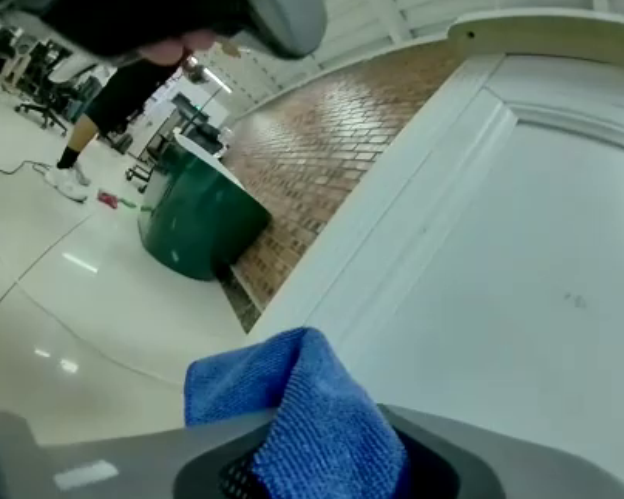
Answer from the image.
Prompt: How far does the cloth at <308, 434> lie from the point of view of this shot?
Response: The cloth at <308, 434> sits about 56 millimeters away.

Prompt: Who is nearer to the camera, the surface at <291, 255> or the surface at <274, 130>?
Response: The surface at <291, 255> sits closer.

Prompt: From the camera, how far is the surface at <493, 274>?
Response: 101 millimeters.

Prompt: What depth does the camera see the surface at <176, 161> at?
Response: 1137 millimeters or so.

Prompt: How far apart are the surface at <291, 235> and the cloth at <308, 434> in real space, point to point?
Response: Around 1120 millimeters.

